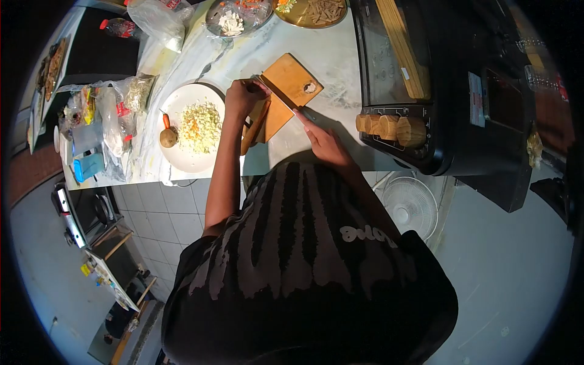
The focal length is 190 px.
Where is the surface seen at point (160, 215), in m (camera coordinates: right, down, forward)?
(-1.518, 0.310, 1.708)

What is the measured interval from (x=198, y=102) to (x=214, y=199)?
0.926ft

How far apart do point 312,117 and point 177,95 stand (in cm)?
39.3

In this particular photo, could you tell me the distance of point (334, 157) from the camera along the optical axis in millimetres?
389

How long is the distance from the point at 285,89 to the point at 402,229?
1.181 meters

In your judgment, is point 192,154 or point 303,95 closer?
point 303,95

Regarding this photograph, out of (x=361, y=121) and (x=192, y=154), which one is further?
(x=192, y=154)

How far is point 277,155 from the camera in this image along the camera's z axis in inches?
19.35

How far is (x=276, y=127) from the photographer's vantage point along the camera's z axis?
45.3cm

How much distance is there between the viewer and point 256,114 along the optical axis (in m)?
0.426

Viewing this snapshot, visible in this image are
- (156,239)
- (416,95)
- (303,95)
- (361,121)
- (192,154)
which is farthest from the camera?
(156,239)

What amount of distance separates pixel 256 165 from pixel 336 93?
287 mm

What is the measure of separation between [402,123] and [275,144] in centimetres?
34.1

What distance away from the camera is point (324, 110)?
1.459 ft

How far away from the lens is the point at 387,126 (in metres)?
0.245

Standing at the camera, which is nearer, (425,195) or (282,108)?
(282,108)

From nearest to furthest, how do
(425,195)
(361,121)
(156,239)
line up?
(361,121) → (425,195) → (156,239)

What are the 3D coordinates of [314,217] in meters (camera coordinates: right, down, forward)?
(0.029, 0.042, 0.265)

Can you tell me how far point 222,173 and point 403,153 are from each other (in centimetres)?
33.2

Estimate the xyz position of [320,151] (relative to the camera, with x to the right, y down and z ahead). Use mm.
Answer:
(55, -80, 397)

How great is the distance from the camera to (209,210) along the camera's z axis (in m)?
0.364

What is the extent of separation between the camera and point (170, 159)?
0.485 metres

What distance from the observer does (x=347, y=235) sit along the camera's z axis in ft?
0.739
